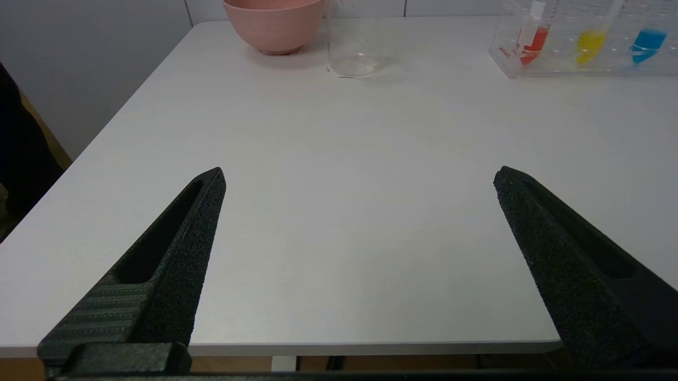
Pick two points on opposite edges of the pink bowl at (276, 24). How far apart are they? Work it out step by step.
Real size ≈ 12.0 cm
Opposite edges: (233, 27), (319, 27)
Apparent size = 319 − 233 = 86 px
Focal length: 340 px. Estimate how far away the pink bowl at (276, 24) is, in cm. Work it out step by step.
Depth = focal length × real size ÷ apparent size = 340 × 12.0 ÷ 86 = 47.4 cm
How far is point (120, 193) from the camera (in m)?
0.31
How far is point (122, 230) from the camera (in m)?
0.28
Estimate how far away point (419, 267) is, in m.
0.25
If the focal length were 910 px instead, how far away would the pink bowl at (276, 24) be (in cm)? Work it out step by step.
Depth = focal length × real size ÷ apparent size = 910 × 12.0 ÷ 86 = 127.0 cm
